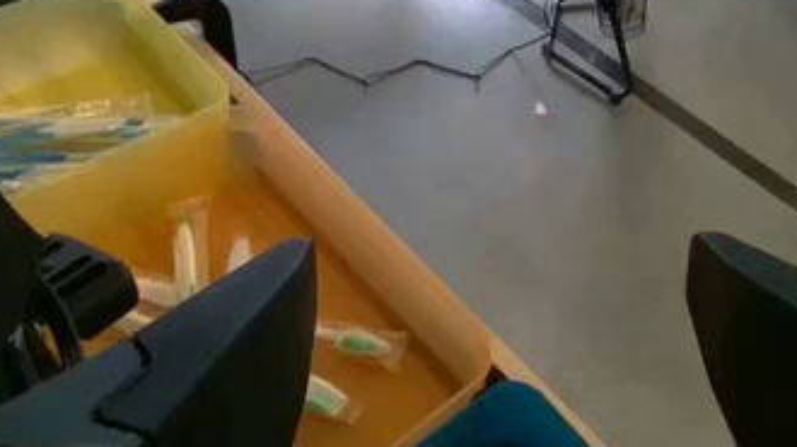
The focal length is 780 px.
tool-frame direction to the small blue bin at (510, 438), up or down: down
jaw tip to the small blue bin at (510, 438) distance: 33.3 centimeters
